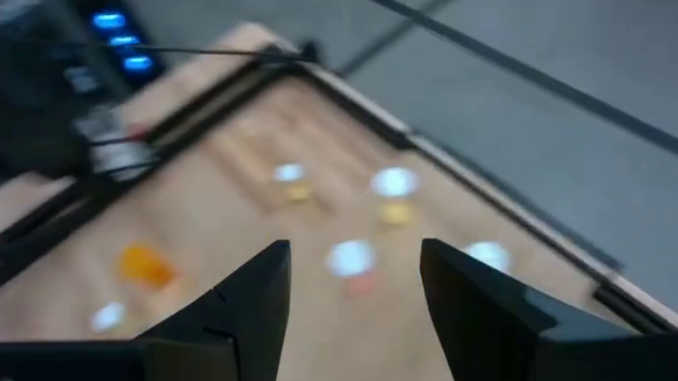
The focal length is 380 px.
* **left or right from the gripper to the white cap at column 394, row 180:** right
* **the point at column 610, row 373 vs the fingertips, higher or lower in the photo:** lower
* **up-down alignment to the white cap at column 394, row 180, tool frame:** down by 4.0 cm
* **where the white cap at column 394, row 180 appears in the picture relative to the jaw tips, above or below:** above
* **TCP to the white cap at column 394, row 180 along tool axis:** 19.0 cm
